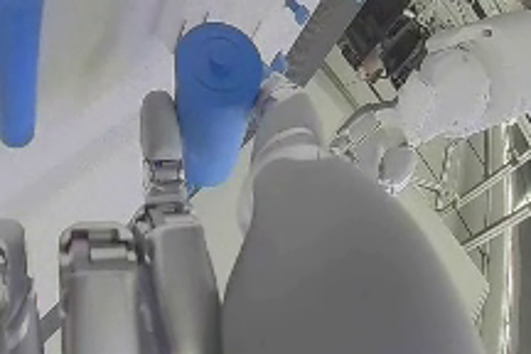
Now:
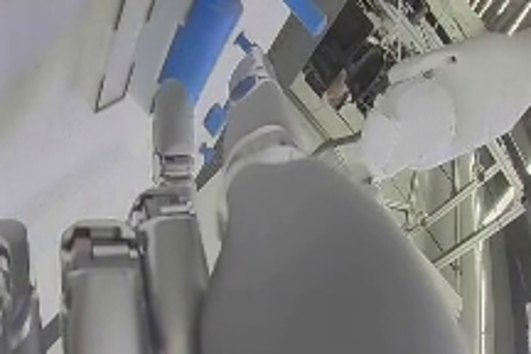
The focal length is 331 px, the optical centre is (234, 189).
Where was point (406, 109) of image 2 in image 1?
[442, 77]
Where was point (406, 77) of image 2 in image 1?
[442, 47]
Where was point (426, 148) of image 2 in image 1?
[460, 116]
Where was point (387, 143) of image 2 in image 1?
[422, 109]
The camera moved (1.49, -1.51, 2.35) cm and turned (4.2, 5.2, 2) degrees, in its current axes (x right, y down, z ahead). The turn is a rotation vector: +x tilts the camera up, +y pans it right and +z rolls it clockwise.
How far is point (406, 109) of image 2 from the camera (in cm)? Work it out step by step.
Same point in image 1: (442, 77)
Lens distortion: too large to triangulate
Depth ≈ 34.1 cm
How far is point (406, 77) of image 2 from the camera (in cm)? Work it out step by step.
Same point in image 1: (442, 47)
Lens distortion: too large to triangulate
Depth ≈ 34.9 cm
